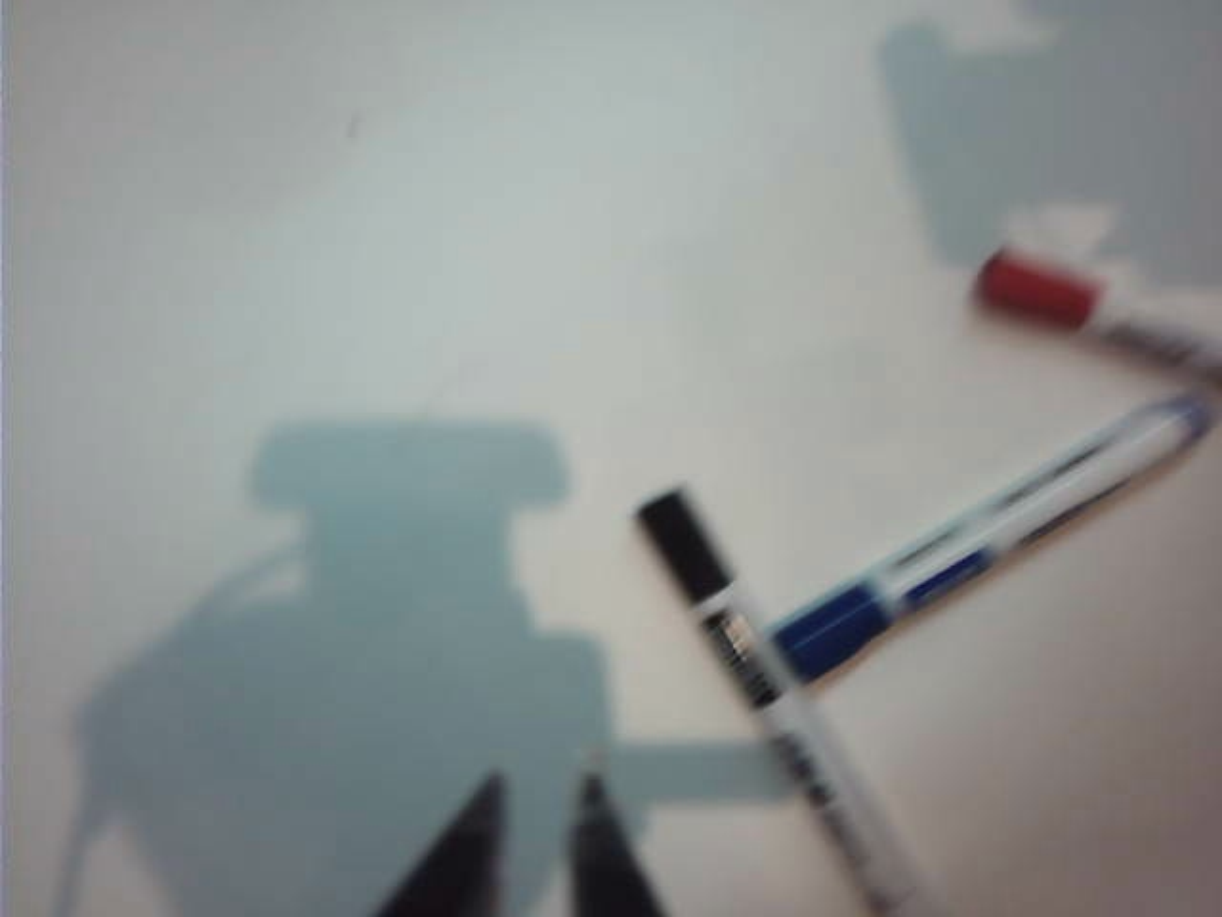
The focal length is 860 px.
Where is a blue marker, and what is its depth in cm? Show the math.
Pixel: (951, 554)
Opposite edges: (981, 505), (1009, 553)
Size in pixels = √((1009 − 981)² + (553 − 505)²) = 56 px
Actual size ≈ 1.5 cm
Depth = focal length × actual size ÷ size in pixels = 860 × 1.5 ÷ 56 = 23.0 cm
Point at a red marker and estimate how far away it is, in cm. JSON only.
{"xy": [1020, 285], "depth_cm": 25.9}
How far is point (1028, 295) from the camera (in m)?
0.259
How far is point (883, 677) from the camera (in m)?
0.249
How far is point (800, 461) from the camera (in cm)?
26.0
